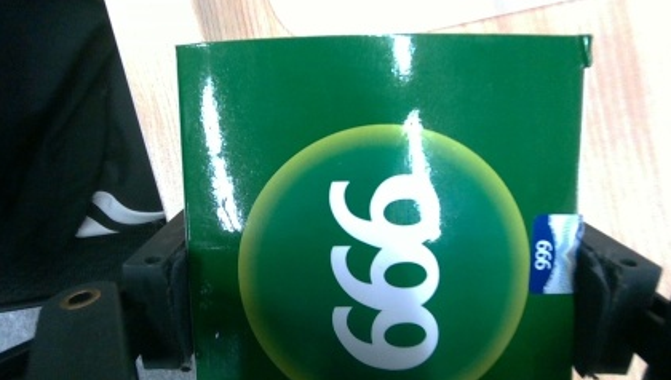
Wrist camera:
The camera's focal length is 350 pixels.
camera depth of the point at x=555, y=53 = 63 millimetres
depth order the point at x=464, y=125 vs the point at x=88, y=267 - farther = the point at x=88, y=267
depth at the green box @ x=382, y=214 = 66 millimetres
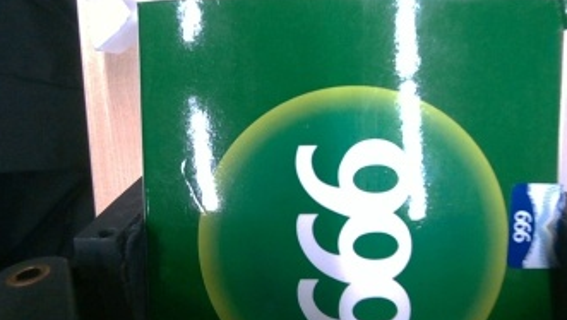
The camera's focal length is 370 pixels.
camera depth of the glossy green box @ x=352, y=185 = 67 millimetres
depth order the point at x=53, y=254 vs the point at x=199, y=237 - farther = the point at x=53, y=254
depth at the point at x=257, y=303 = 71 millimetres
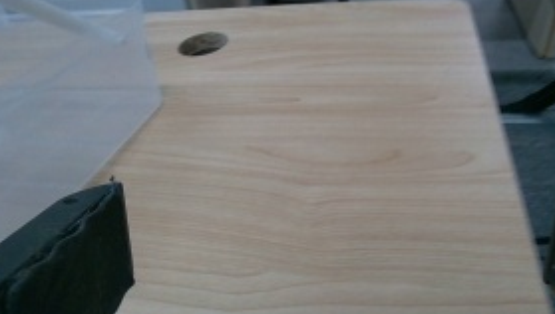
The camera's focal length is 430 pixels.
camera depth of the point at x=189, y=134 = 319 millimetres
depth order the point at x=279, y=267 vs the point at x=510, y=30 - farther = the point at x=510, y=30
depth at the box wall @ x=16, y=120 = 228 millimetres
